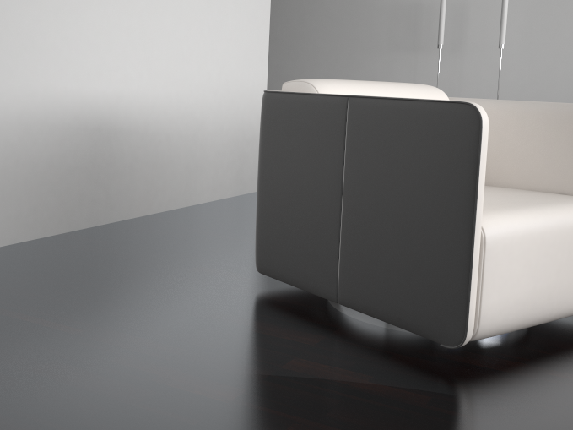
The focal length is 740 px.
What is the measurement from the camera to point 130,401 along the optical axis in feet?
5.24

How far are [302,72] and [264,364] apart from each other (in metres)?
4.49

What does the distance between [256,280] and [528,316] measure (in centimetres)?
95

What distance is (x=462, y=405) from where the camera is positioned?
5.54 feet

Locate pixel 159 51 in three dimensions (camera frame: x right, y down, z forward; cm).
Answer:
(-63, -82, 363)

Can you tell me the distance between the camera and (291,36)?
606cm

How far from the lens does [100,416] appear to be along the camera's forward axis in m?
1.52

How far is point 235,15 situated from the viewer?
4.22m

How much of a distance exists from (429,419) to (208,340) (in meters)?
0.65

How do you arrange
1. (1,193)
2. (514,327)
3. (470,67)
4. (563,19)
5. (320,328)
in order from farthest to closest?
(470,67) > (563,19) > (1,193) > (320,328) > (514,327)

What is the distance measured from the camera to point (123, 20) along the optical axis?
3.36m

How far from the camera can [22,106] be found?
2889 millimetres

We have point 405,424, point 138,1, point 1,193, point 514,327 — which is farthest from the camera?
point 138,1

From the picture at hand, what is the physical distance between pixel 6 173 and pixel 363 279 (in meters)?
1.55

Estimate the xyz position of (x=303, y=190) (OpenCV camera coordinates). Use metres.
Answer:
(0.05, -0.08, 2.29)

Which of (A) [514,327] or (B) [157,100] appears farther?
(B) [157,100]

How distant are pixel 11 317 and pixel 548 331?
1.54 meters

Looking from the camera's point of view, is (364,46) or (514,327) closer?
(514,327)

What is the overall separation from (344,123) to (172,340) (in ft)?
2.52

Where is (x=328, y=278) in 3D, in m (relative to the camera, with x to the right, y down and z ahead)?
(0.12, 0.19, 2.23)

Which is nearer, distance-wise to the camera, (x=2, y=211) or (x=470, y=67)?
(x=2, y=211)

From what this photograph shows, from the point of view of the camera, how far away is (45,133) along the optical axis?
302 centimetres

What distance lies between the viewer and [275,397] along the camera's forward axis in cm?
167
